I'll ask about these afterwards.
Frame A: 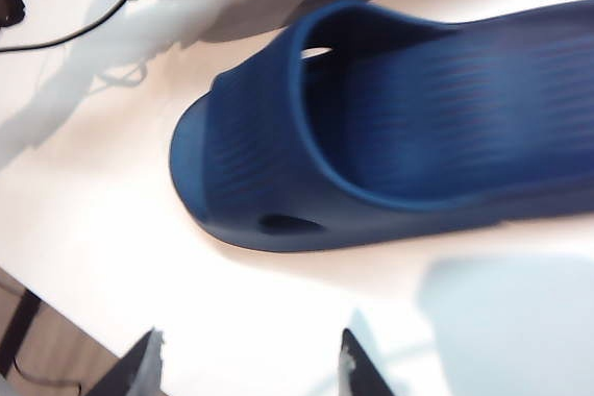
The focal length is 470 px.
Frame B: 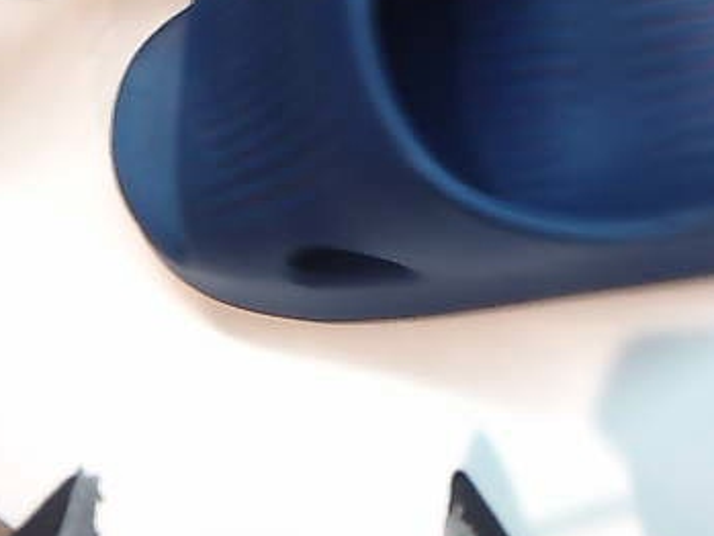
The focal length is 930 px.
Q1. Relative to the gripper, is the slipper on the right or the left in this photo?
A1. Right.

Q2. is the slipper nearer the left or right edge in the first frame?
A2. Right.

